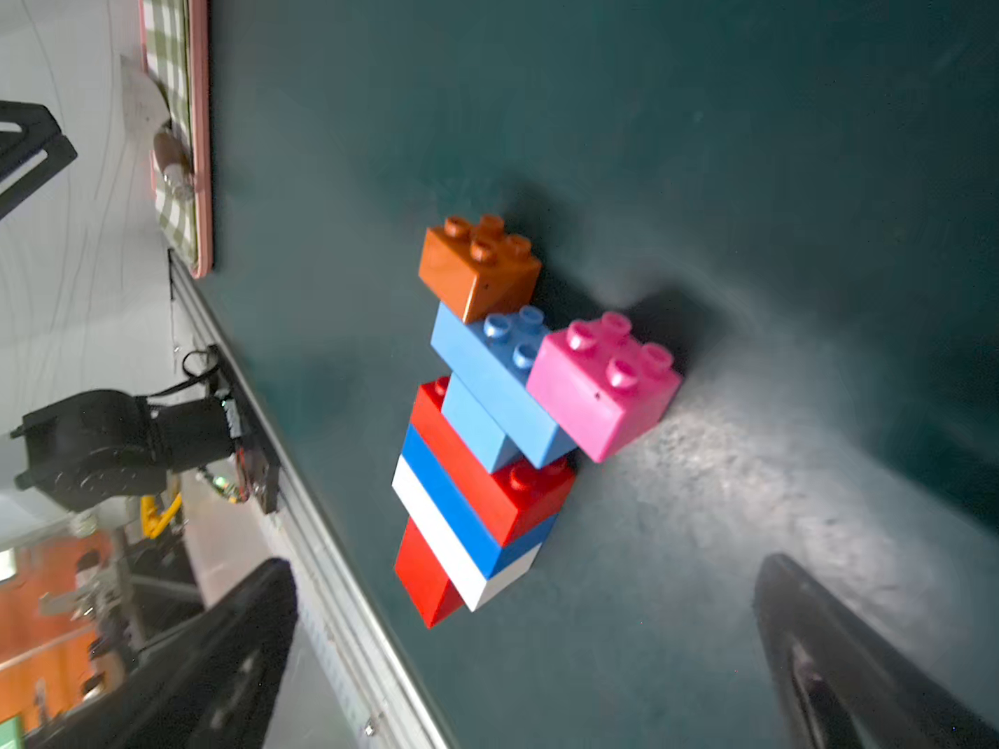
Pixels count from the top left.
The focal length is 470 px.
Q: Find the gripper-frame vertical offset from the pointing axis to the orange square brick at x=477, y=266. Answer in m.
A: up by 0.032
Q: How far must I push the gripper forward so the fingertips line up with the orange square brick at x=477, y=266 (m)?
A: 0.090
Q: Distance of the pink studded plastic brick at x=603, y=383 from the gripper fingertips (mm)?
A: 56
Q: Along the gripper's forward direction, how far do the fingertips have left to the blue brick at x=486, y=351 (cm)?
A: 7.8
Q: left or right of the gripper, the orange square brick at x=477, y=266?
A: left
